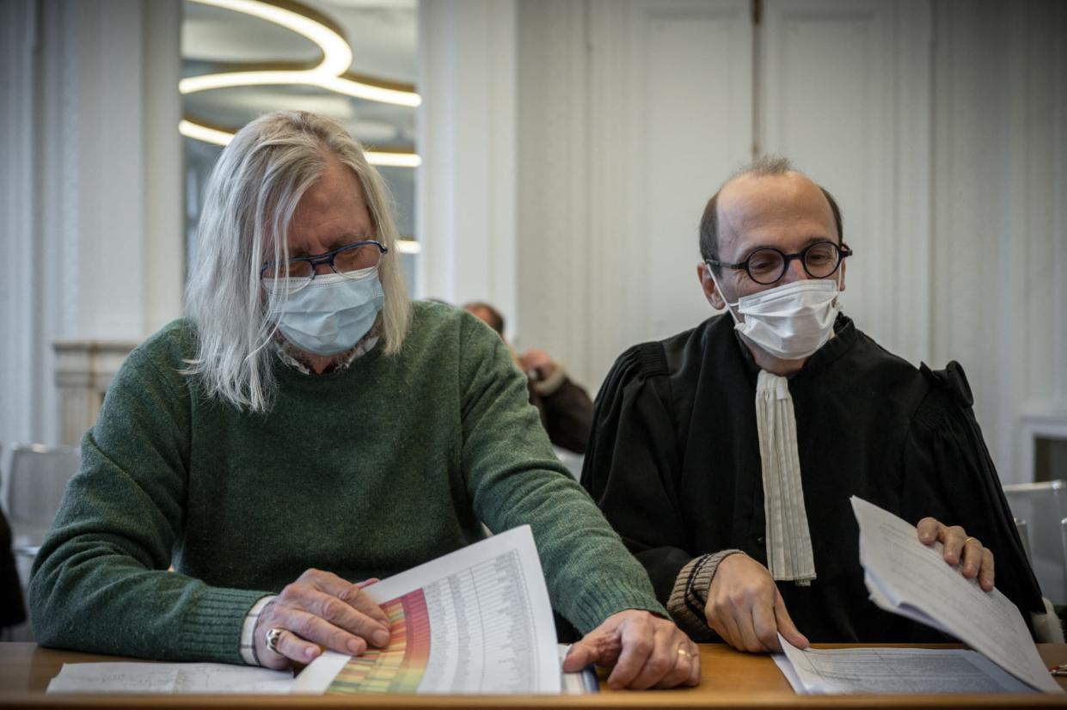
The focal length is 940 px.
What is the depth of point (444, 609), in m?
1.14
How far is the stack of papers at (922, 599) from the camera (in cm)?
112.6
